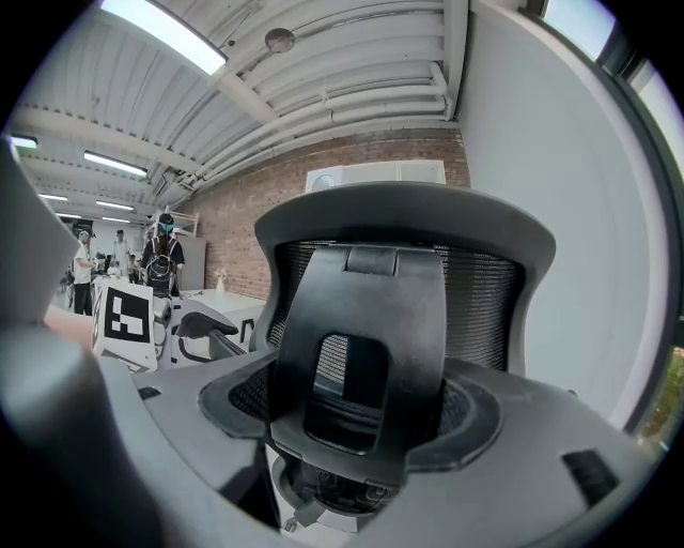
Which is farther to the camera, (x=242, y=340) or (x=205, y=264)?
(x=205, y=264)

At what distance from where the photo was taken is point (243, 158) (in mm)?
1725

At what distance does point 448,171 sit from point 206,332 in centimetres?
172.5

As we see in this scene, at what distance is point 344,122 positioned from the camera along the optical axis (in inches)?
47.97

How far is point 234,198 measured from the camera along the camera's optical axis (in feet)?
6.615

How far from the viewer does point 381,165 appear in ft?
3.316

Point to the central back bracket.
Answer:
(358,343)

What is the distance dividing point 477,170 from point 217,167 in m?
3.156

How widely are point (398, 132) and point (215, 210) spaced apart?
2871 mm

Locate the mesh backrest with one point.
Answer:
(481, 310)

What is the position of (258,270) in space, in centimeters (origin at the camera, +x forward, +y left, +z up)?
(178.4, 100.2, 1.2)

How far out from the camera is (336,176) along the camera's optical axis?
109.7 centimetres

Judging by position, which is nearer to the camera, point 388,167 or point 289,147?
point 388,167

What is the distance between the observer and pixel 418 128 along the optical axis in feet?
3.872

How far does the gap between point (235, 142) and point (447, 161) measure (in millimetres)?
2307

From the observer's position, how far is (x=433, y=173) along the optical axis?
94.4 centimetres

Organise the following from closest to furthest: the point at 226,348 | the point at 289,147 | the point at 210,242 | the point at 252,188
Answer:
the point at 226,348
the point at 289,147
the point at 252,188
the point at 210,242

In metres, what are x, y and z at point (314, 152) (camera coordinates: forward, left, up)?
(1.552, 0.311, 1.325)

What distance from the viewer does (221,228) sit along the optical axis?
6.887 ft
